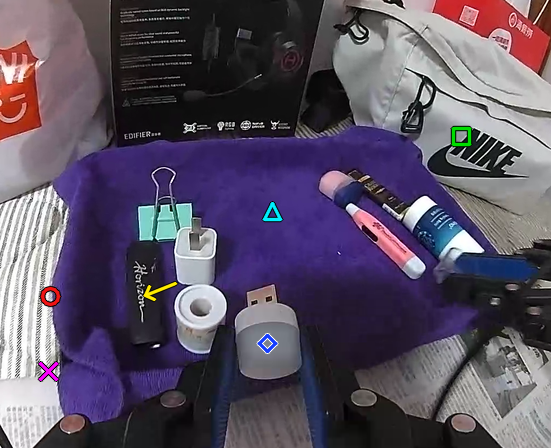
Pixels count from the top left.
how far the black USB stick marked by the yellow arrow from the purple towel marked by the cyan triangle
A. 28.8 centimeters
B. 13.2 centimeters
B. 13.2 centimeters
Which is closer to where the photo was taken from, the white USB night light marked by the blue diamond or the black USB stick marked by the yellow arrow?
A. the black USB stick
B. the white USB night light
B. the white USB night light
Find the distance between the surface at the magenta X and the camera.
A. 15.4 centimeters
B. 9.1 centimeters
A. 15.4 centimeters
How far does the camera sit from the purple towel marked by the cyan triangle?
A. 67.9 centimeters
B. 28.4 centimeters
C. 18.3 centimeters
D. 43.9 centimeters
B. 28.4 centimeters
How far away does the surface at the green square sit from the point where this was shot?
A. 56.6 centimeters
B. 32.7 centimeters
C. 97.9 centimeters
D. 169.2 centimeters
B. 32.7 centimeters
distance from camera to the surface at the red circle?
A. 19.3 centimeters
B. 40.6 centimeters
A. 19.3 centimeters
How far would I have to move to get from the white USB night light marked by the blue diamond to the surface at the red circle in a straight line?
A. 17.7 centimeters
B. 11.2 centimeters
A. 17.7 centimeters
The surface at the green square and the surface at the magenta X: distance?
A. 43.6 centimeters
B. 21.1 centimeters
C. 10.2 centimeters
A. 43.6 centimeters
